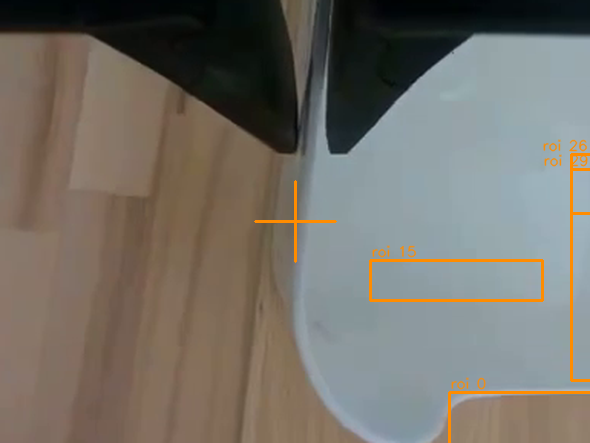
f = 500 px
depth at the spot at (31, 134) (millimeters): 278
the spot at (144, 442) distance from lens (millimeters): 282
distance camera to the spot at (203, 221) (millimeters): 292
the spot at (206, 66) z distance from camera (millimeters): 69
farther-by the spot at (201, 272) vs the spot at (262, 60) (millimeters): 210
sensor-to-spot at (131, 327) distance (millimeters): 283
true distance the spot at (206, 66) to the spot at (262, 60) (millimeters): 14
